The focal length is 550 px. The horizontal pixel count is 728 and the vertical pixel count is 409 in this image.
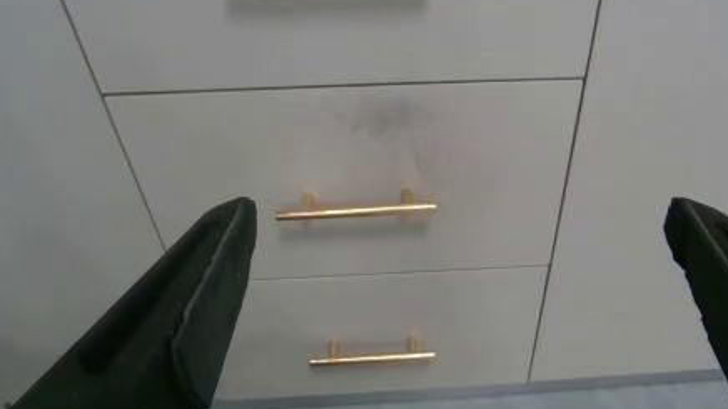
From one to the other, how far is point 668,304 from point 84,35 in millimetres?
699

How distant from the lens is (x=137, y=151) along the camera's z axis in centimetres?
50.3

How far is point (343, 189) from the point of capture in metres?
0.54

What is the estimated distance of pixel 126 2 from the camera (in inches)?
16.58

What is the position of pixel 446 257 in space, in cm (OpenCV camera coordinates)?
(9.2, 6.0, 60.2)

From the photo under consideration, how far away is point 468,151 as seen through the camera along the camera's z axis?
0.51 metres

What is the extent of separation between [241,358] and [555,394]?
0.47 metres

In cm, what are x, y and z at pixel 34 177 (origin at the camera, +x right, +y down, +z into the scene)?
(-29.7, -2.3, 52.5)

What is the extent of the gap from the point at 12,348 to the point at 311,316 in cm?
37.5

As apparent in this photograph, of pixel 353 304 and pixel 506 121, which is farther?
pixel 353 304

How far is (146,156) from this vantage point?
508 millimetres

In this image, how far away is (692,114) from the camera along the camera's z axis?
0.48 metres

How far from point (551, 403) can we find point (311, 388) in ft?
1.19

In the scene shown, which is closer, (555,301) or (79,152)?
(79,152)

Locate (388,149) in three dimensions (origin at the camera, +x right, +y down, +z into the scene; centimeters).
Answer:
(2.3, -5.1, 50.7)

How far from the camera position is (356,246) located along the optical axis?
0.59m

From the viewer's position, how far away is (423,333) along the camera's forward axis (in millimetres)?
689

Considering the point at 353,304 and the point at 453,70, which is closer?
the point at 453,70

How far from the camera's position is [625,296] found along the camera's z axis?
0.66m

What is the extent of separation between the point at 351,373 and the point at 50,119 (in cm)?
46.7

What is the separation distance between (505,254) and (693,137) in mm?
227
